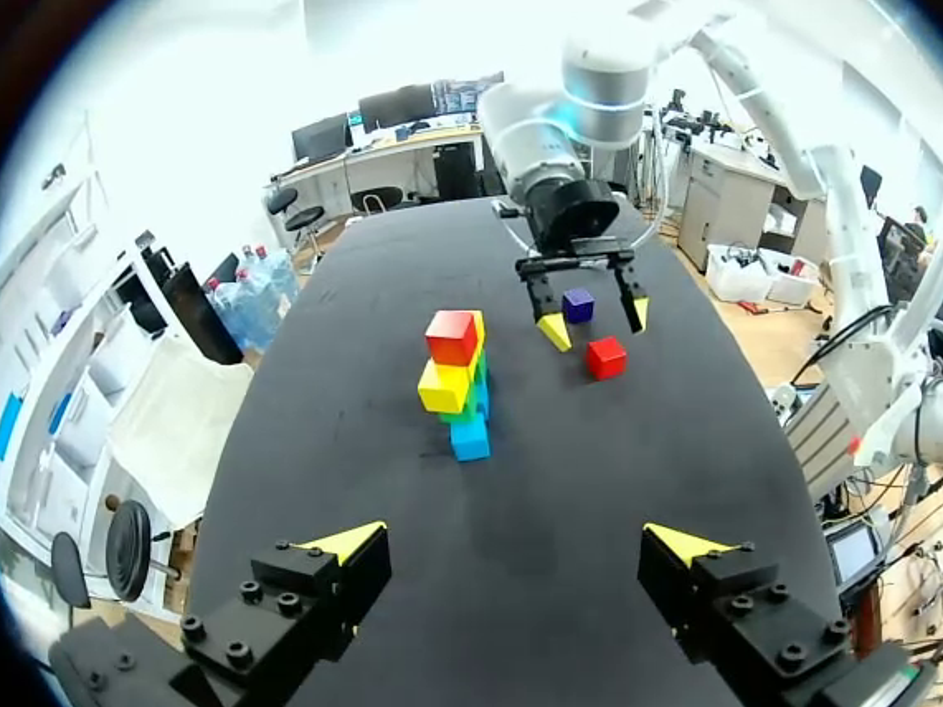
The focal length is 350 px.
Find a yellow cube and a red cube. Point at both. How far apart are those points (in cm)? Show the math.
Yellow cube: pixel (443, 385), depth ≈ 25.6 cm
Red cube: pixel (451, 336), depth ≈ 24.5 cm
Difference across the image ≈ 3.6 cm
Depth difference = 25.6 - 24.5 = 1.1 cm
Straight-line distance = sqrt(difference across the image^2 + depth difference^2) = sqrt(3.6^2 + 1.1^2) = 3.8 cm
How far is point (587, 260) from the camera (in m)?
0.354
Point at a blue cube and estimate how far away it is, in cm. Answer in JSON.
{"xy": [469, 436], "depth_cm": 29.6}
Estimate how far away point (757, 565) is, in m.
0.059
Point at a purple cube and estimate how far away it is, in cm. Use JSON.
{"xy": [580, 303], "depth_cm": 40.1}
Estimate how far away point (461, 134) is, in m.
1.806
